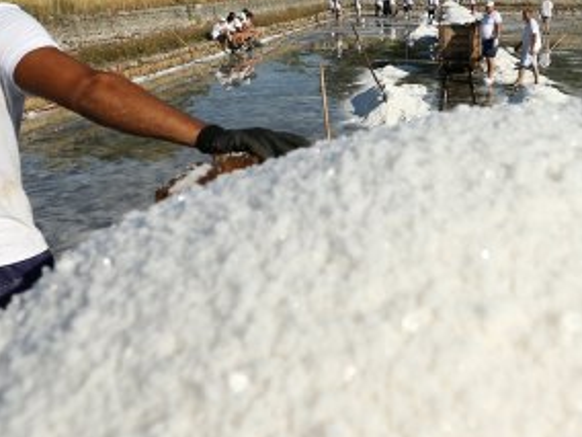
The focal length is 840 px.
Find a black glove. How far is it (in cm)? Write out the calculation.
Location: (248, 142)
Edges: (197, 140), (310, 144)
Span in the image = sqrt((310 - 197)^2 + (144 - 140)^2) = 113 px
Real span: about 18.4 cm
Depth = focal length * real span / span in the image = 840 * 18.4 / 113 = 136.8 cm
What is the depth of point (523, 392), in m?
0.958
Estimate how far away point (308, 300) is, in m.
1.018
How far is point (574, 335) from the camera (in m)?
0.990
